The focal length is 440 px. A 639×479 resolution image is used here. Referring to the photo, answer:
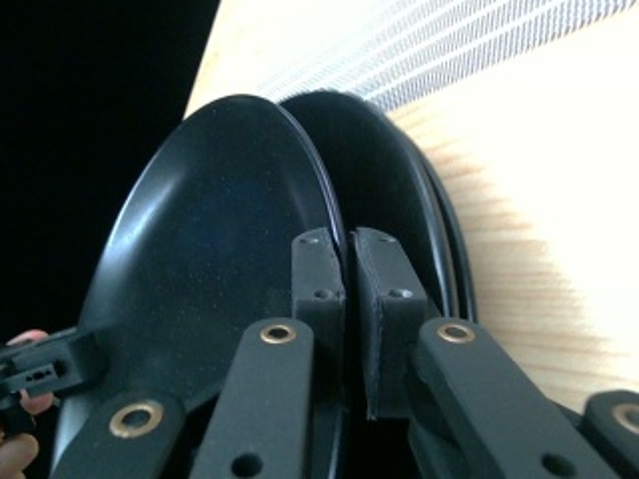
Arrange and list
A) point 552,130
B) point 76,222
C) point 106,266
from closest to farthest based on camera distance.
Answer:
point 552,130
point 106,266
point 76,222

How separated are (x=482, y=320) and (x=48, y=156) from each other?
3.324ft

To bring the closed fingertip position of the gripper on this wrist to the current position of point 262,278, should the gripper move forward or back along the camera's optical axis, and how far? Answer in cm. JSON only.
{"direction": "forward", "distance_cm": 5.0}

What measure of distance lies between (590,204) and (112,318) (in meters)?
0.22

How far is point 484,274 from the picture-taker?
0.416 feet

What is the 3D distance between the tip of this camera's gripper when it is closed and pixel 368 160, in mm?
30

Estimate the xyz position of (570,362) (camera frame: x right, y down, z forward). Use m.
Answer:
(0.058, 0.029, 0.103)

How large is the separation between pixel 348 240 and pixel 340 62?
160mm

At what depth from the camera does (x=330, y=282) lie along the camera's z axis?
8.0cm

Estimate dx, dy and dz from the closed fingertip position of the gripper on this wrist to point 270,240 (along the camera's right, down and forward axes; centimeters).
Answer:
(-2.4, -0.6, 5.0)

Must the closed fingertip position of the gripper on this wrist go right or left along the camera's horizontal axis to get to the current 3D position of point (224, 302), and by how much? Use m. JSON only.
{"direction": "left", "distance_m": 0.044}

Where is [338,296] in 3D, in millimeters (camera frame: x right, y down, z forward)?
(3, 10, 77)

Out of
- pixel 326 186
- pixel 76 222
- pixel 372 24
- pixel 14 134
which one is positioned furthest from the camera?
pixel 76 222

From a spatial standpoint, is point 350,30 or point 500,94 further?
point 350,30

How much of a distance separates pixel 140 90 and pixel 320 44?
864 mm

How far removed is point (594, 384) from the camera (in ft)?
0.32

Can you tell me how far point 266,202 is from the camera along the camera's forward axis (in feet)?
0.55

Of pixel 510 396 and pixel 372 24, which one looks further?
pixel 372 24

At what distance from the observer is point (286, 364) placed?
0.06 metres

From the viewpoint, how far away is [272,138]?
159 millimetres

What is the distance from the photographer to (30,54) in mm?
847

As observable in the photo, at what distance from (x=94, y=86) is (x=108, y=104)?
4.5cm

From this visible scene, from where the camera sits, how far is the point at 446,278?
0.09m

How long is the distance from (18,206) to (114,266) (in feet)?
2.73

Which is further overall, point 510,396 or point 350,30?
point 350,30

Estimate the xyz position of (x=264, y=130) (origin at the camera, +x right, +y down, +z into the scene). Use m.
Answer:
(-0.021, -0.041, 0.162)

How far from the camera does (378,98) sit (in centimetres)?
19.3
